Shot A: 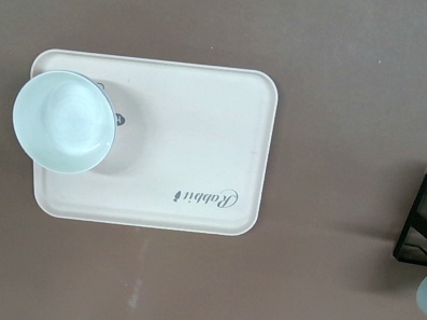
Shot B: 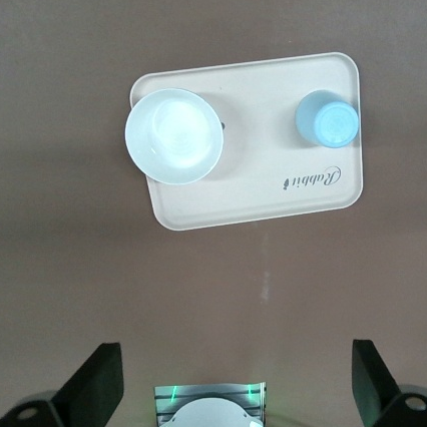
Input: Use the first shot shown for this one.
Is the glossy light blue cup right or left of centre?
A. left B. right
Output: A
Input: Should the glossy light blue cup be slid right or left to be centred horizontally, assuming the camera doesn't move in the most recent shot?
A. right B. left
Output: B
